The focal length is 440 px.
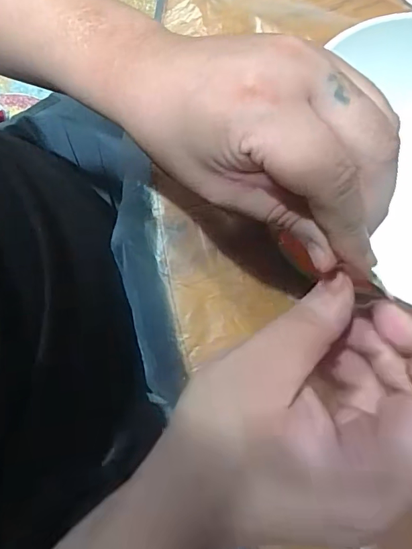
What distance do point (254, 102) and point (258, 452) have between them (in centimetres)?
13.7

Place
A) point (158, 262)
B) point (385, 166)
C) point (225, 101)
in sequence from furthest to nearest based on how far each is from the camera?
point (158, 262) > point (385, 166) > point (225, 101)

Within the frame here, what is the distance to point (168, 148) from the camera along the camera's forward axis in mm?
197

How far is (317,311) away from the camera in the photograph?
0.22m

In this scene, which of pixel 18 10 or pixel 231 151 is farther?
pixel 18 10

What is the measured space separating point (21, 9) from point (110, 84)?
8.2 centimetres

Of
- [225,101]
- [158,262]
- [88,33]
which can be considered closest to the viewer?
[225,101]

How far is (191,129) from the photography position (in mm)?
177

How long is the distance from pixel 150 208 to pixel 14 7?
179 millimetres

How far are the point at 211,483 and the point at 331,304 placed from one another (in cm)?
9.2

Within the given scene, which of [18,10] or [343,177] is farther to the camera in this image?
[18,10]

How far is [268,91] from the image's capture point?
0.507 ft

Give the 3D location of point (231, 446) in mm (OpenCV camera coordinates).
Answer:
(8, 65, 210)

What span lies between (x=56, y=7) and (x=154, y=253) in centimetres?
19.4

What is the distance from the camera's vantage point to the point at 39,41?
0.22 metres

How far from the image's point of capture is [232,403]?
0.21m

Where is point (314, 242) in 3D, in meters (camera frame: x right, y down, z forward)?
(0.046, -0.017, 0.201)

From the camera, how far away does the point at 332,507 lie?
18.9 centimetres

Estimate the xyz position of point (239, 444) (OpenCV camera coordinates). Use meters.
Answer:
(0.011, 0.064, 0.207)

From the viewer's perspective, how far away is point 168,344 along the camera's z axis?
0.35 m

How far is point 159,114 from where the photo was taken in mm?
190

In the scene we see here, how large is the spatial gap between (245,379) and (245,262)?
0.482 feet

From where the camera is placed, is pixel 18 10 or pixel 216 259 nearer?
pixel 18 10
